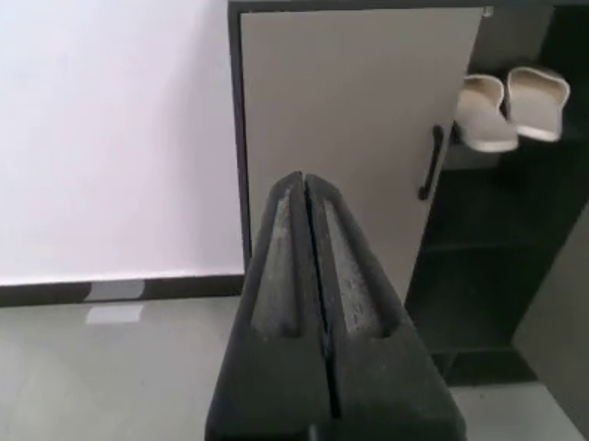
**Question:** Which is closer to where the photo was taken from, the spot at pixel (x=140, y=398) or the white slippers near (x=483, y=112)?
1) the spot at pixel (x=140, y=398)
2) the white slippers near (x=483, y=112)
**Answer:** 2

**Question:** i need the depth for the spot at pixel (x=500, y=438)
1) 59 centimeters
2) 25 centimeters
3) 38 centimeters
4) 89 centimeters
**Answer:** 4

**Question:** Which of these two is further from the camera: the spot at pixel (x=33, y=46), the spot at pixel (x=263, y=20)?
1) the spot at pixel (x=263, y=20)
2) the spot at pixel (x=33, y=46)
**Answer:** 2

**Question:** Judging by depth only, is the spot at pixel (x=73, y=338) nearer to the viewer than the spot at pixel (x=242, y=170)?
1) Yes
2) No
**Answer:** 2

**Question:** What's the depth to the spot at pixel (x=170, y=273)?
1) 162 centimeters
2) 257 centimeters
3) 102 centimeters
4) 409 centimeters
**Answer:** 3

